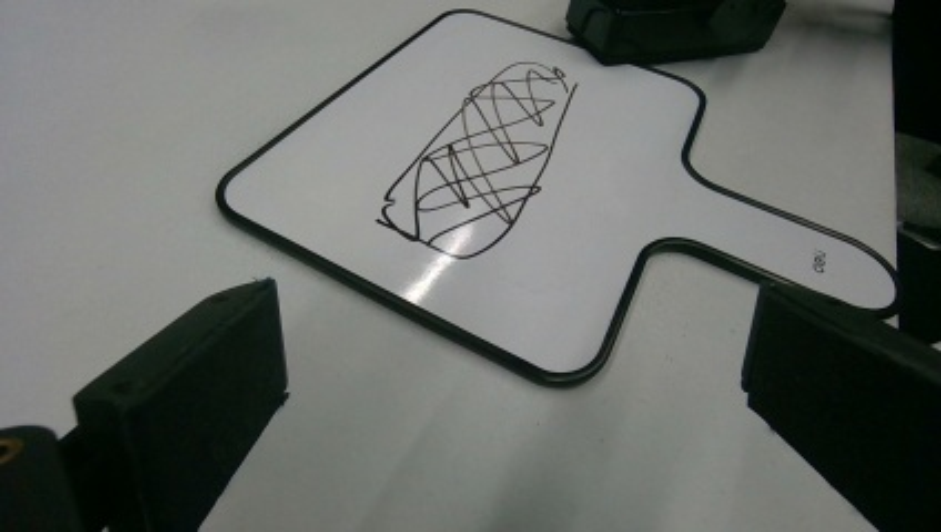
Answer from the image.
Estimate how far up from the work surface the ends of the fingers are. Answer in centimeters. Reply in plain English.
The tips are 4.9 cm up.

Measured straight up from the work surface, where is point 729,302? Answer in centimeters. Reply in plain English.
It's 0.0 cm up.

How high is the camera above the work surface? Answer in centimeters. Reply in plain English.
It's 14.3 cm up.

